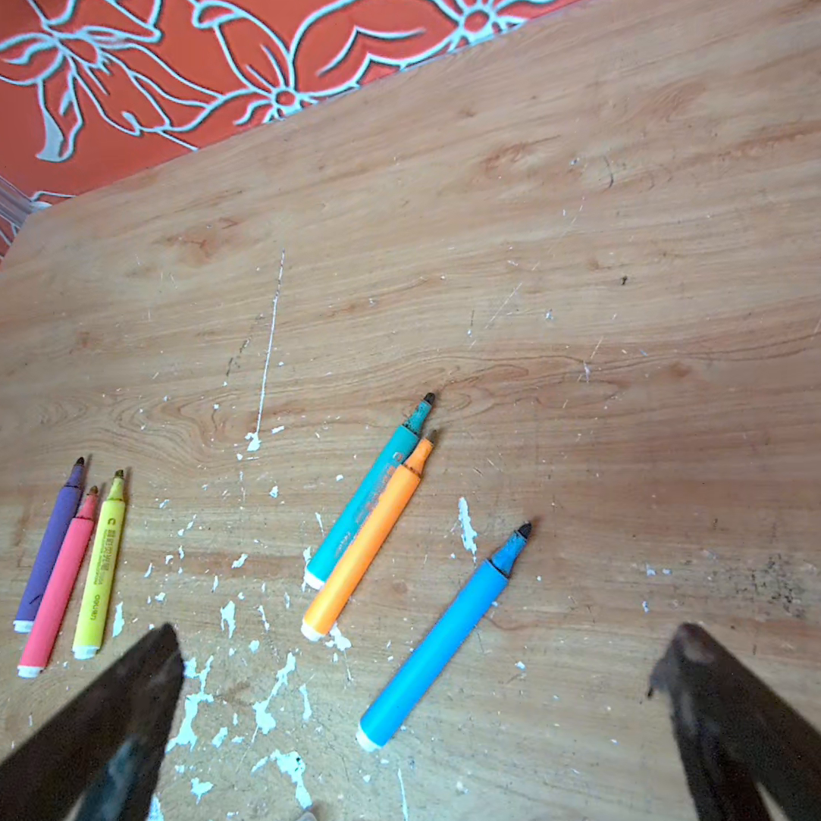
Relative to the purple pen near 69,496, does the blue pen near 382,721 belong to the foreground or the background of the shot? -> the foreground
To guard the yellow pen near 114,509 against a sideways collision with the blue pen near 382,721, on which side of the yellow pen near 114,509 should a bumper go, right or left? -> right
Going straight to the blue pen near 382,721 from the yellow pen near 114,509, does the wrist move toward the image's right or left side? -> right
Suppose you list the objects from nearest to farthest relative to the camera. Is the blue pen near 382,721 listed later than the yellow pen near 114,509? -> no
Pushing the purple pen near 69,496 leftward: does that bring it nearer the image centre? -> no
Once the photo is flipped left to right, which side of the frame holds the purple pen near 69,496, right or left? -> right
